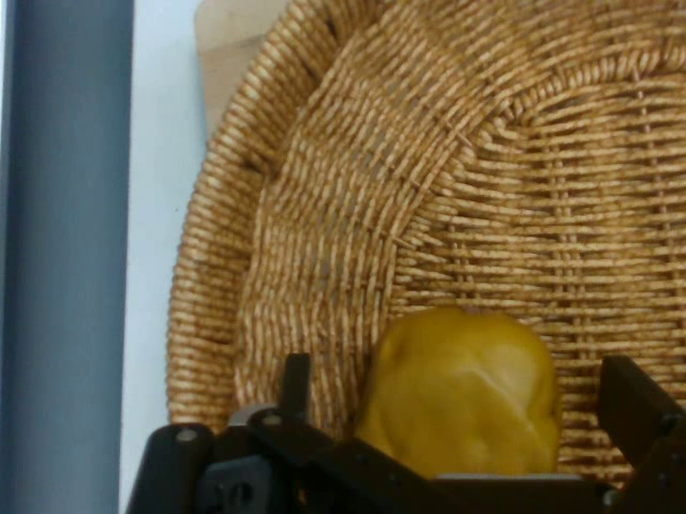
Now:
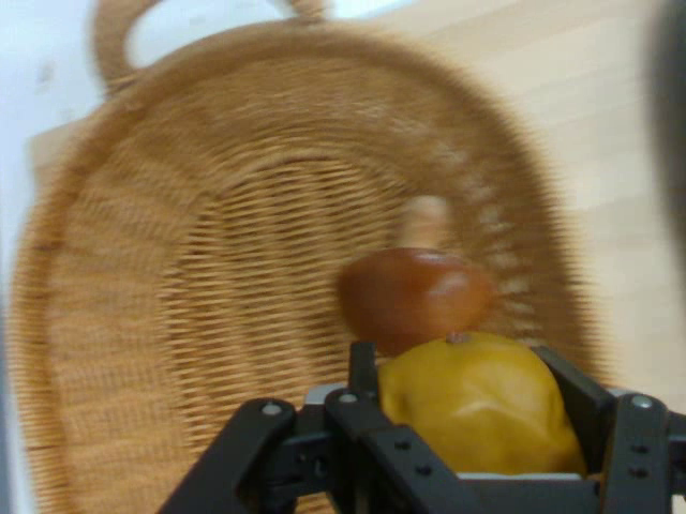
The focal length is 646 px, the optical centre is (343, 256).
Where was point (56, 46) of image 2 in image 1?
out of view
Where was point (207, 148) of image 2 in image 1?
[522, 32]
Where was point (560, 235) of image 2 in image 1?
out of view
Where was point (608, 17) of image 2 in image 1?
out of view
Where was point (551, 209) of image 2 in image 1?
out of view
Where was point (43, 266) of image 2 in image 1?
[243, 200]
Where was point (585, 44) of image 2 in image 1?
out of view
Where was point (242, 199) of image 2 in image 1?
[561, 131]
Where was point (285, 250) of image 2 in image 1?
[633, 227]
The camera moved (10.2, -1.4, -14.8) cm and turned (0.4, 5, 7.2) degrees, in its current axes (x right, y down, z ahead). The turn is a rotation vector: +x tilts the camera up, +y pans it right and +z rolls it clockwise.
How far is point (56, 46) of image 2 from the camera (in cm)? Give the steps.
Match in image 1: out of view, so can't triangulate
Depth: about 39.0 cm
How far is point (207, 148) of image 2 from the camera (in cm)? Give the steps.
Match in image 1: (522, 32)
Lens distortion: small
Corrected for the turn = (522, 32) rotated by (-0.4, -5, -7.2) degrees = (434, 24)
Disparity in x = 434 - 207 = 227 px
Pixels from centre = 434 - 343 = 91 px
Depth = (focal length * move right - pixels from centre * move ahead) / disparity = (646 * 10.2 - 91 * (-14.8)) / 227 = (6589.2 - (-1346.8)) / 227 = 7936 / 227 = 35.0 cm
